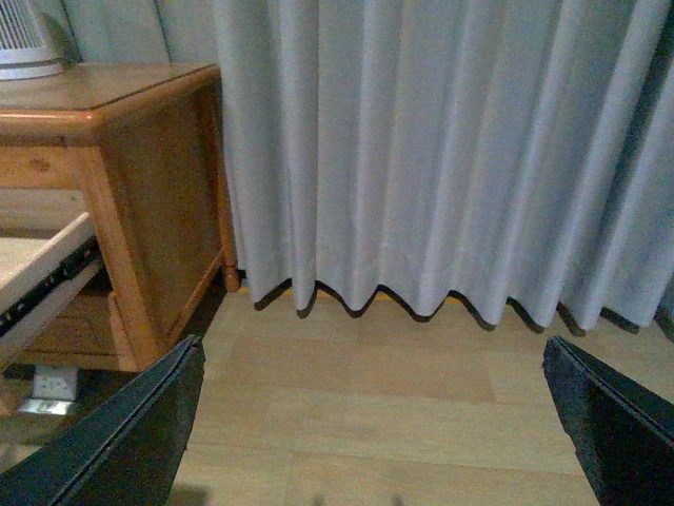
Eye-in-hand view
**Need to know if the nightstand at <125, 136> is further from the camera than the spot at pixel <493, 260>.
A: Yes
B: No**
B

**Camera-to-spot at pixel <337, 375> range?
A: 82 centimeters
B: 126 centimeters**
A

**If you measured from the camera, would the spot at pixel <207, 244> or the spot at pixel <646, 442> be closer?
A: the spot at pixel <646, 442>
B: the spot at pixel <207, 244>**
A

